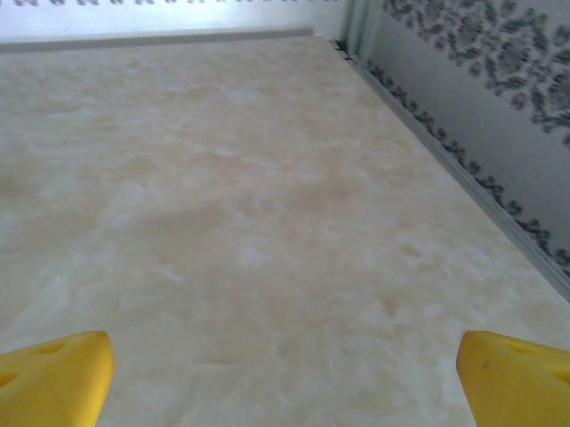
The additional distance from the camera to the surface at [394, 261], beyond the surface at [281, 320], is 34 mm.
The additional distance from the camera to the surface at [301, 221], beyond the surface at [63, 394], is 177 mm.
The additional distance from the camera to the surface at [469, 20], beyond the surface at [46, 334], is 154 mm.
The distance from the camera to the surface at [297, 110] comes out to 345 mm.
